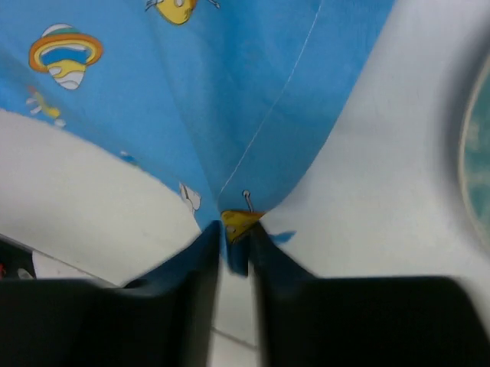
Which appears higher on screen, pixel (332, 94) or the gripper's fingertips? pixel (332, 94)
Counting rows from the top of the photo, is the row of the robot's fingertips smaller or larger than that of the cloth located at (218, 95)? larger
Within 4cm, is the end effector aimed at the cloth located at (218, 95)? yes
